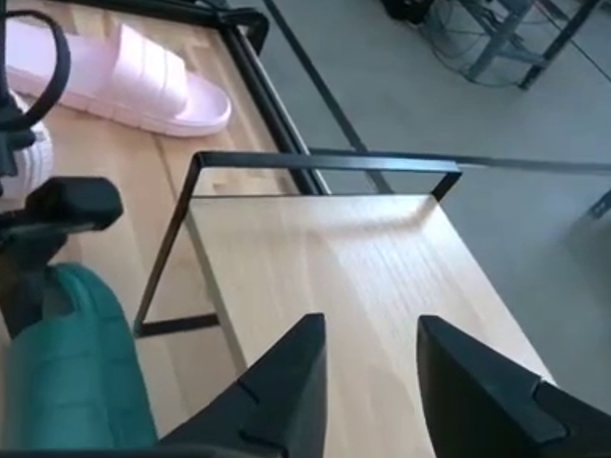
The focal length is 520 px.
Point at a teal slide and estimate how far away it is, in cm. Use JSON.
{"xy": [75, 407], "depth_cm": 24.1}
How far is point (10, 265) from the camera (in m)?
0.29
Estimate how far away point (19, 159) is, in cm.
37.0
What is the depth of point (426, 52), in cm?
324.1
